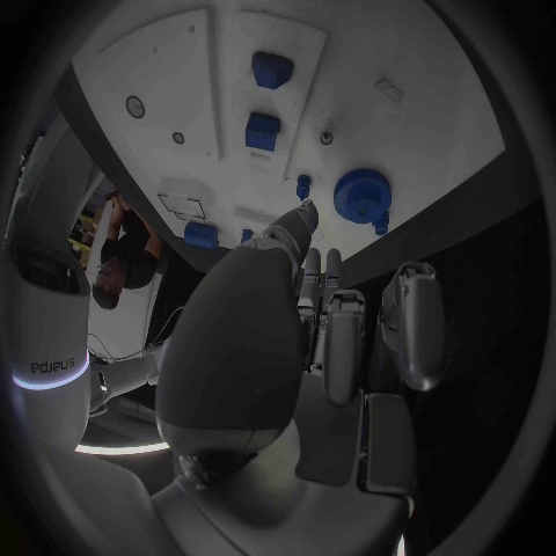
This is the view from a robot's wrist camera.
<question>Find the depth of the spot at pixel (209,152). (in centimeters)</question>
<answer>12.1cm.</answer>
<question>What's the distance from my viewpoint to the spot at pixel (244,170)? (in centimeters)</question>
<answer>14.1cm.</answer>
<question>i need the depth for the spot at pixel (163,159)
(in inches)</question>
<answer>5.2in.</answer>
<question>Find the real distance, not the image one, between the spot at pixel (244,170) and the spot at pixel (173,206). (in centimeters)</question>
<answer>13.0cm.</answer>
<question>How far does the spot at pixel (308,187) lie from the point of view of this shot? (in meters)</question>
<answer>0.141m.</answer>
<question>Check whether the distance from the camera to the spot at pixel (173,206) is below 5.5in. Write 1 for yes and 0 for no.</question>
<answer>0</answer>
